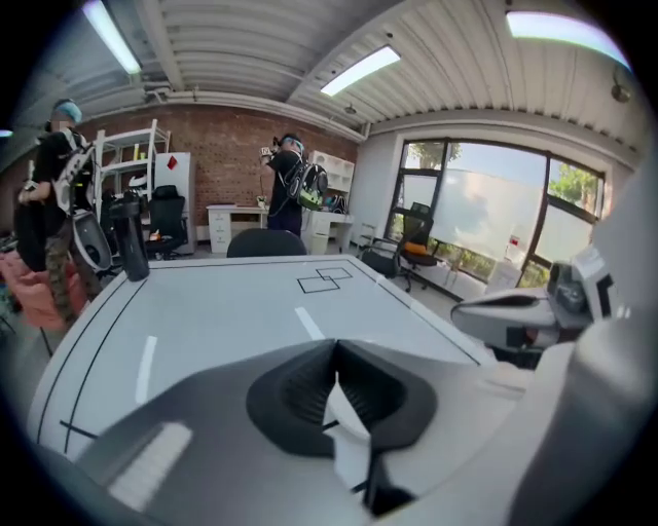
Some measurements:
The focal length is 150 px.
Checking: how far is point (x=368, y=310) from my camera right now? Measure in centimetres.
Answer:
I'd estimate 33.2cm.
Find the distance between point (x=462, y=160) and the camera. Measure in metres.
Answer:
I'd say 1.914m.
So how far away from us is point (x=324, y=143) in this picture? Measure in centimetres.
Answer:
It's roughly 289.8cm from the lens.
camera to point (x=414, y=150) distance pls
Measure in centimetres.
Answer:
Somewhere near 255.9cm.
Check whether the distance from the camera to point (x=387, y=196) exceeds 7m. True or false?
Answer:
False.
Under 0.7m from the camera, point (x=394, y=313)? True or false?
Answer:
True.
